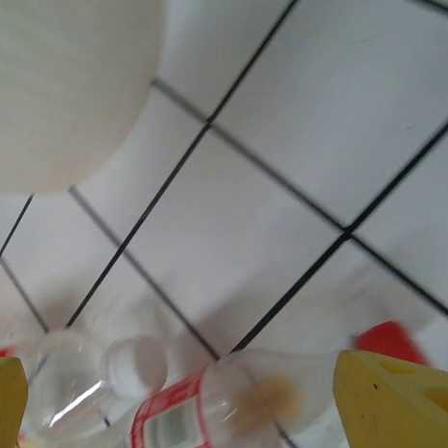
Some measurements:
Operator: Horizontally in the photo, is the path from the red-labelled bottle @ [189, 417] to the red cap @ [390, 340] to the right or to the left?
Robot: right
Operator: As seen in the frame, should the red cap @ [390, 340] be carried up or down to reach the red-labelled bottle @ [189, 417]?
Robot: down
Operator: Hey, if I nudge the gripper 3 cm forward, are the fingertips going to end up short of the red-labelled bottle @ [189, 417]? Reply YES or NO.
Robot: YES
